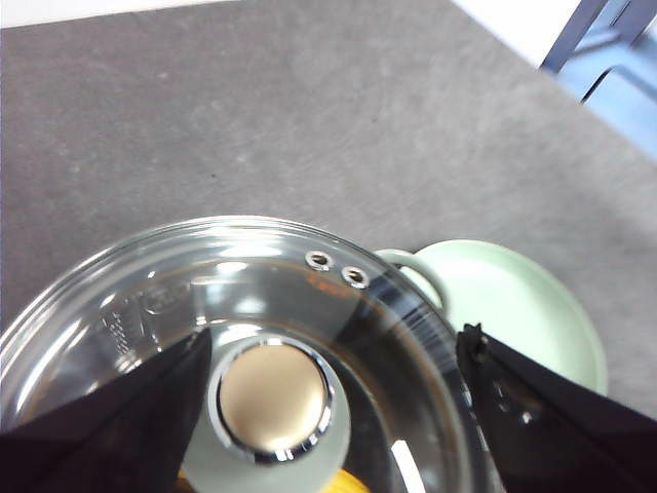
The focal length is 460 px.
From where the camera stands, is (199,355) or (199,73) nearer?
(199,355)

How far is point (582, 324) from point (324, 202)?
11.26 inches

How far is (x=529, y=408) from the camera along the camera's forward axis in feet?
0.31

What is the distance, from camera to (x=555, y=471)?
87 millimetres

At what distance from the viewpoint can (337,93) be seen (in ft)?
2.00

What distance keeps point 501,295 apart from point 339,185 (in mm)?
205

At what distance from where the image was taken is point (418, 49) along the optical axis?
0.73 meters

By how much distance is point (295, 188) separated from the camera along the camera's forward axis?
0.49 m

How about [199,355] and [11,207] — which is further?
[11,207]

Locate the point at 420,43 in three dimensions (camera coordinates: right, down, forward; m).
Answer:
(0.133, -0.321, 0.739)

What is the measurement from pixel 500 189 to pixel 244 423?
493 millimetres

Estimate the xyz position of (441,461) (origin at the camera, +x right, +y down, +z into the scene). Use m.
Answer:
(0.057, 0.117, 0.255)

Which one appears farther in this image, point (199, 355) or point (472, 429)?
point (472, 429)

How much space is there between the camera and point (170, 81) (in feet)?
1.78

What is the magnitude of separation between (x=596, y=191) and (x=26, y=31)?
726mm

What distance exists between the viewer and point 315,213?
0.48 metres

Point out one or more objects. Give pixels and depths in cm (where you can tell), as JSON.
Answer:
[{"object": "round pale-green knob", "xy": [272, 399], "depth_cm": 17.1}, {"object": "low-domed glass lid", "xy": [247, 339]}]

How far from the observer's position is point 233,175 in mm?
484
